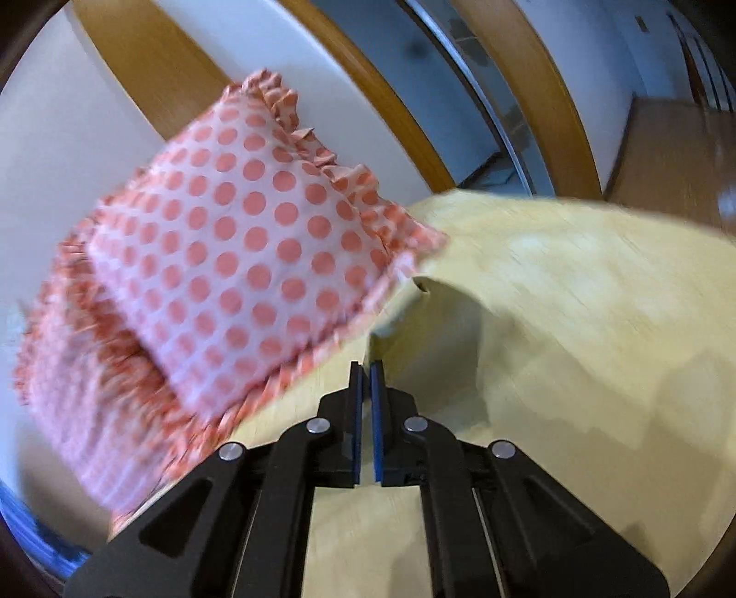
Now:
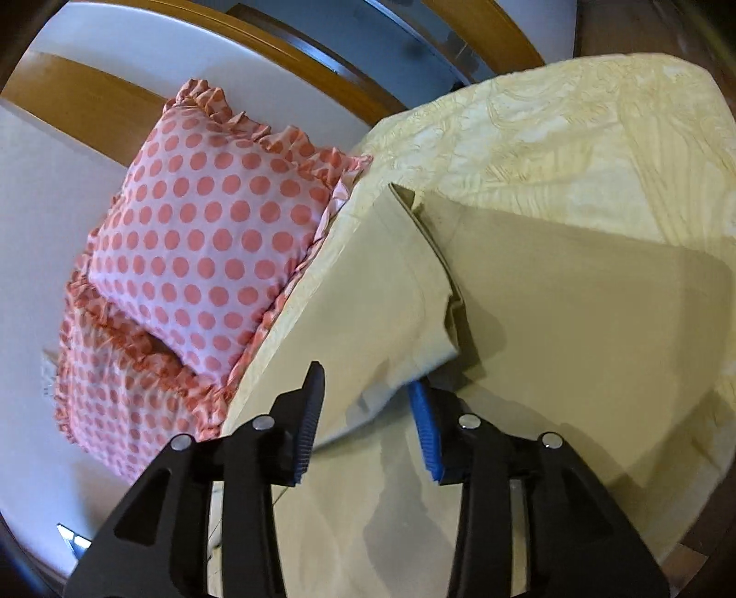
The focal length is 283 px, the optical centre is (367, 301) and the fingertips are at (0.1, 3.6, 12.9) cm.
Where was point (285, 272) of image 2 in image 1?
[320, 332]
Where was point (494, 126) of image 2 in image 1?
[611, 275]
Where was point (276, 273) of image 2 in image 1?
[310, 331]
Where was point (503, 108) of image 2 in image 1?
[620, 257]
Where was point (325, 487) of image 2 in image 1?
out of view
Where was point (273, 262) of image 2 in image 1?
[310, 320]
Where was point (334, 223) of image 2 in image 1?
[392, 299]
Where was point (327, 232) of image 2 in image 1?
[381, 305]
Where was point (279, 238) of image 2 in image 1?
[325, 295]
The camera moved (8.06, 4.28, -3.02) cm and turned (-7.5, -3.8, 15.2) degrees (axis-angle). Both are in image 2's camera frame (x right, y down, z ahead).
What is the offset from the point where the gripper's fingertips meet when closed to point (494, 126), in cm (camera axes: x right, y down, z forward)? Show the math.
Same point in image 1: (611, 275)
Lens distortion: too large to triangulate
Depth by eye ~ 15.7 cm
Right of the camera ~ 9.0 cm
Down from the camera ~ -12.4 cm
Offset = (right, down, depth) - fingertips = (9.0, -12.4, 15.7) - (0.1, 3.6, 12.9) = (8.9, -16.0, 2.8) cm
Between the fingers? no
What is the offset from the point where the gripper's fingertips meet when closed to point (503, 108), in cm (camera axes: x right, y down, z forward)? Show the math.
Same point in image 1: (620, 257)
Lens distortion: too large to triangulate
Depth by eye ~ 15.7 cm
Right of the camera ~ 10.2 cm
Down from the camera ~ -14.4 cm
Offset = (right, down, depth) - fingertips = (10.2, -14.4, 15.7) - (0.1, 3.6, 12.9) = (10.1, -18.0, 2.8) cm
Between the fingers? no
